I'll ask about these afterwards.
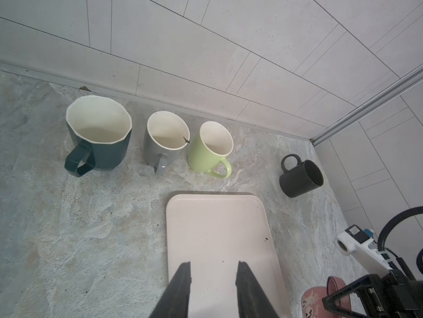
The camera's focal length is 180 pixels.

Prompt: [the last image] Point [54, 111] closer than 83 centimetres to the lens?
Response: yes

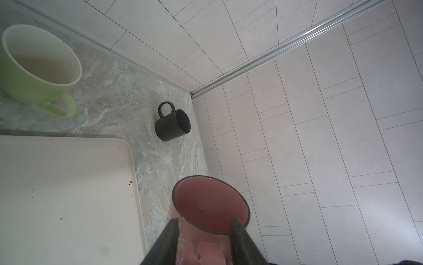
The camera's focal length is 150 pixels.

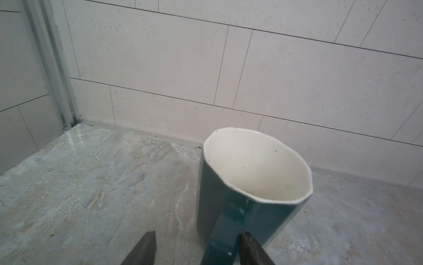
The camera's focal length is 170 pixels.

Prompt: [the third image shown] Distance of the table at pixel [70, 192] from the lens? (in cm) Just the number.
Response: 19.4

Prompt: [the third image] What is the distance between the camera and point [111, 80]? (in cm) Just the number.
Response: 31.9

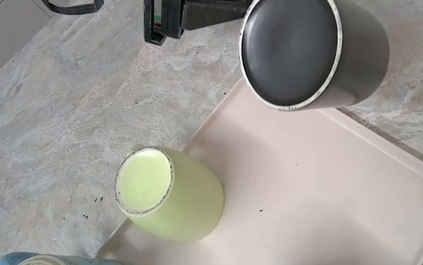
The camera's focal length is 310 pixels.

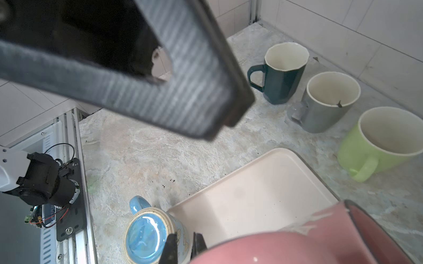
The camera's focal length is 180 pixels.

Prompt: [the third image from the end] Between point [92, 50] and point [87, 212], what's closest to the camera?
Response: point [87, 212]

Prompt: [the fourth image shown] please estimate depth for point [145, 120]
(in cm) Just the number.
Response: 44.7

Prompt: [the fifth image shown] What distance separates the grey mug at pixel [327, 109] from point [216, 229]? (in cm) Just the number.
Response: 29.0

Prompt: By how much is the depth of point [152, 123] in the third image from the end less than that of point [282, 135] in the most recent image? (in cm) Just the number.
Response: 8.7

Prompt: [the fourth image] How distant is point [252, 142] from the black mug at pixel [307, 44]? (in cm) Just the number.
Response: 19.9

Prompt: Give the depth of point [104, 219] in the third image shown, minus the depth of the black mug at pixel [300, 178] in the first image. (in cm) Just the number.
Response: -33.9

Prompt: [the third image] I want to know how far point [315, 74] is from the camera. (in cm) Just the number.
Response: 30.0

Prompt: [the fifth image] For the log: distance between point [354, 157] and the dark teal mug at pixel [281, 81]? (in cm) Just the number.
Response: 18.6

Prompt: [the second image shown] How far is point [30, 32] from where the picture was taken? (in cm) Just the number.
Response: 21.2

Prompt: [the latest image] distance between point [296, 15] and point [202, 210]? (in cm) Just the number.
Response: 59.4

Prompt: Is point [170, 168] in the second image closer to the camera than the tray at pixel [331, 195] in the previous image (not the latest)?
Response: no

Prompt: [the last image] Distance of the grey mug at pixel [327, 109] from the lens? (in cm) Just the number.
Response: 35.7

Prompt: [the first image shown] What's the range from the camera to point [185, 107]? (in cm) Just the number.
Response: 56.3

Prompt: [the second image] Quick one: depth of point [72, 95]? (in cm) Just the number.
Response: 32.4

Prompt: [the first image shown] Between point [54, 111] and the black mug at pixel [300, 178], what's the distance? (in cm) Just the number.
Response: 61.0

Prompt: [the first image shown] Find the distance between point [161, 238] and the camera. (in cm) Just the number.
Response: 33.6

